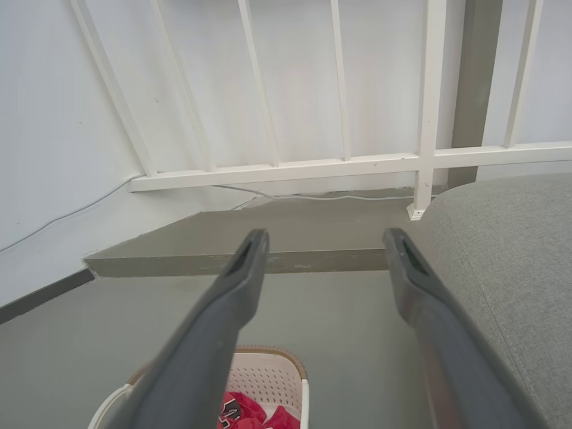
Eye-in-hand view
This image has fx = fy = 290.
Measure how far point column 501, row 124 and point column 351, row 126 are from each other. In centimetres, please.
44.6cm
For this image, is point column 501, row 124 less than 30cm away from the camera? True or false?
False
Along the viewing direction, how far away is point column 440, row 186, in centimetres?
94.8cm
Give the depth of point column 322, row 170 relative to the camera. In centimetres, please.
76.8cm
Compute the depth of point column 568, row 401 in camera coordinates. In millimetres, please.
166mm
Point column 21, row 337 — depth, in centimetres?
79.7cm
